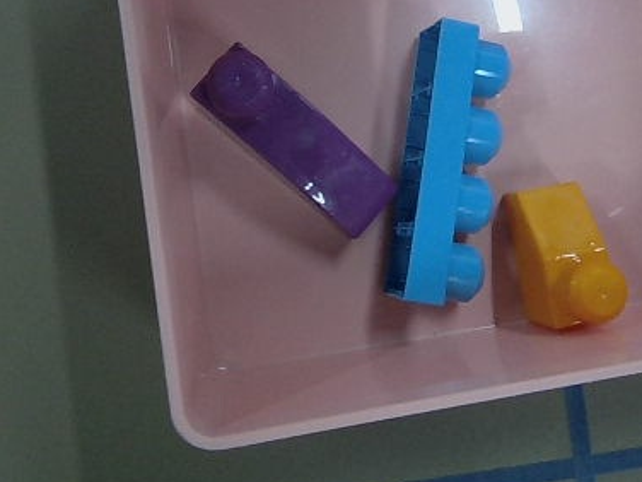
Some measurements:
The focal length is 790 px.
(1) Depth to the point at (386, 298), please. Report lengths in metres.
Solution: Roughly 0.378 m.
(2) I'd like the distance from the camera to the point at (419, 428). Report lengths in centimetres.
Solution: Roughly 38.0 cm.
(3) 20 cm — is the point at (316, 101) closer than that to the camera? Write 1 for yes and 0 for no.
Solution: 0
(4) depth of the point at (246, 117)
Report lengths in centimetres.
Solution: Roughly 32.3 cm.
